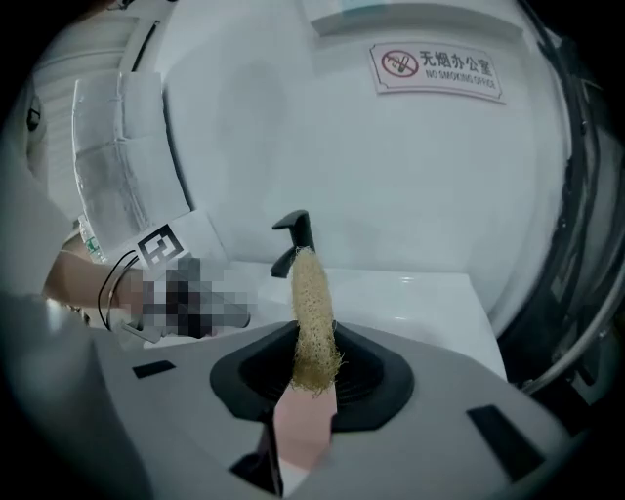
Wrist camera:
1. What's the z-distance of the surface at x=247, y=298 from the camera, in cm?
About 35.0 centimeters.
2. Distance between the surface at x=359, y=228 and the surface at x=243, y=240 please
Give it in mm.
About 359 millimeters.
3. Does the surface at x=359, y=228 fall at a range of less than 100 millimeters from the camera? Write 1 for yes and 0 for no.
0
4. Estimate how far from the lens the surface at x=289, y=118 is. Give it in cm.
About 24.1 centimeters.
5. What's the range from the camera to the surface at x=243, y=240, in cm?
About 45.3 centimeters.
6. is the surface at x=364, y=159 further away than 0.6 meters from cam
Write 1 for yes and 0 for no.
0
